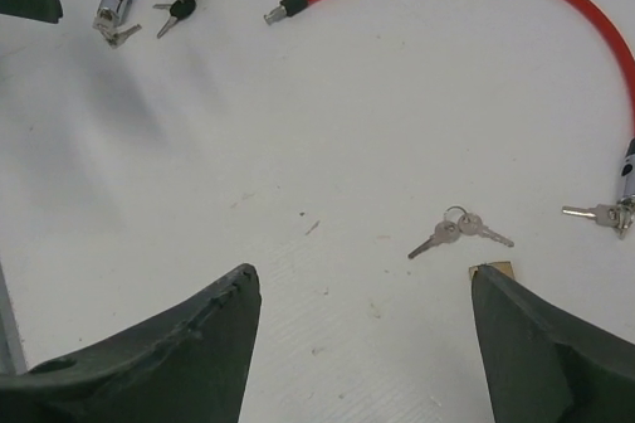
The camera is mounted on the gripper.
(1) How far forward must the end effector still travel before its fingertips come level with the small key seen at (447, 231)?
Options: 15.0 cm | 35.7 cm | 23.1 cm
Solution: 15.0 cm
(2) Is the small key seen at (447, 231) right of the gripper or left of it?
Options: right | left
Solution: right
